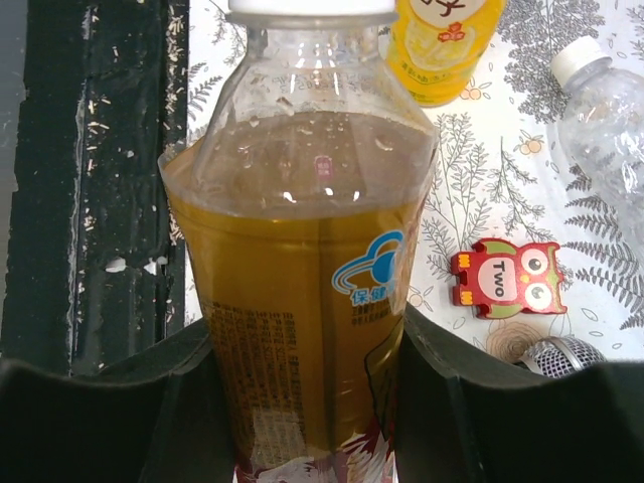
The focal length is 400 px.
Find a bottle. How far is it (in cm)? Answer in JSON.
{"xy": [441, 37], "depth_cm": 23.4}
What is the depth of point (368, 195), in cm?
6.7
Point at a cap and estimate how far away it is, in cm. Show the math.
Position in the image: (585, 50)
Edges: (568, 44), (582, 66)
Size in the image = √((582 - 568)² + (66 - 44)²) = 26 px
Actual size ≈ 1.9 cm
Depth = focal length · actual size / size in the image = 400 · 1.9 / 26 = 29.2 cm
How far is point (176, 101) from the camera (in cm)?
33.7
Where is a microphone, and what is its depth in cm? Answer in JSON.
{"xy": [555, 357], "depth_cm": 22.9}
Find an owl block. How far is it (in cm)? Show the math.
Position in the image: (506, 279)
Edges: (459, 280), (562, 274)
Size in the image = √((562 - 459)² + (280 - 274)²) = 103 px
Actual size ≈ 6.8 cm
Depth = focal length · actual size / size in the image = 400 · 6.8 / 103 = 26.4 cm
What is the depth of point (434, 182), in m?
0.297
